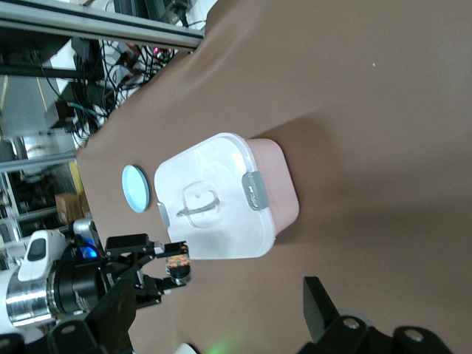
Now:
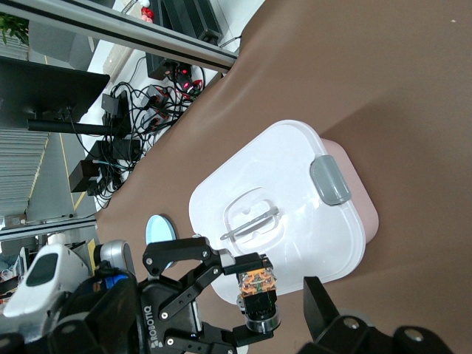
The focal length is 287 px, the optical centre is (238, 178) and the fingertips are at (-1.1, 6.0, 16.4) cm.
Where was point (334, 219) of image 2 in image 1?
[254, 219]
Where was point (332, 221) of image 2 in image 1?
[253, 220]
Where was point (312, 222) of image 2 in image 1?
[241, 217]
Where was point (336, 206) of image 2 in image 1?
[257, 211]
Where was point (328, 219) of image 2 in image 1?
[251, 218]
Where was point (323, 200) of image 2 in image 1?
[249, 204]
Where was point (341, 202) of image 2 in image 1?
[260, 209]
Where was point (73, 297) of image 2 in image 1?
[61, 264]
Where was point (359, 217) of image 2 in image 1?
[272, 219]
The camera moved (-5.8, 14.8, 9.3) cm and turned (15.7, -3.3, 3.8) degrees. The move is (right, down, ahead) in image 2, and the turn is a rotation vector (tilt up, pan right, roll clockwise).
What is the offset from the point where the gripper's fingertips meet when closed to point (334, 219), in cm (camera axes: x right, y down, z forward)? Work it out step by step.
Same point in image 1: (254, 219)
Lens distortion: small
Corrected for the turn = (254, 219) rotated by (-15.7, 3.3, -3.8) degrees = (278, 303)
Shift in y = 303 − 219 = 84 px
Pixels from centre = 303 − 178 = 125 px
Depth = (focal length × move down − pixels from centre × move ahead) / shift = (287 × 14.8 − 125 × 9.3) / 84 = (4247.6 − 1162.5) / 84 = 3085.1 / 84 = 36.7 cm
Right of the camera = (x − centre x) × depth / focal length = (334 − 238) × 36.7 / 287 = 12.3 cm
Down from the camera = (y − centre y) × depth / focal length = (219 − 178) × 36.7 / 287 = 5.2 cm
From the fingertips = (right, down, depth) − fingertips = (12.3, 5.2, 36.7) − (-1.1, 6.0, 16.4) = (13.4, -0.8, 20.3) cm
Would the fingertips close on that exact spot? no
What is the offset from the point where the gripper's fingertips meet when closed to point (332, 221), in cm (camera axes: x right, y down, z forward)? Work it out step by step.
Same point in image 1: (253, 220)
Lens distortion: small
Corrected for the turn = (253, 220) rotated by (-15.7, 3.3, -3.8) degrees = (277, 305)
Shift in y = 305 − 221 = 84 px
Pixels from centre = 305 − 178 = 127 px
Depth = (focal length × move down − pixels from centre × move ahead) / shift = (287 × 14.8 − 127 × 9.3) / 84 = (4247.6 − 1181.1) / 84 = 3066.5 / 84 = 36.5 cm
Right of the camera = (x − centre x) × depth / focal length = (332 − 238) × 36.5 / 287 = 12.0 cm
Down from the camera = (y − centre y) × depth / focal length = (221 − 178) × 36.5 / 287 = 5.5 cm
From the fingertips = (right, down, depth) − fingertips = (12.0, 5.5, 36.5) − (-1.1, 6.0, 16.4) = (13.1, -0.5, 20.1) cm
Would the fingertips close on that exact spot? no
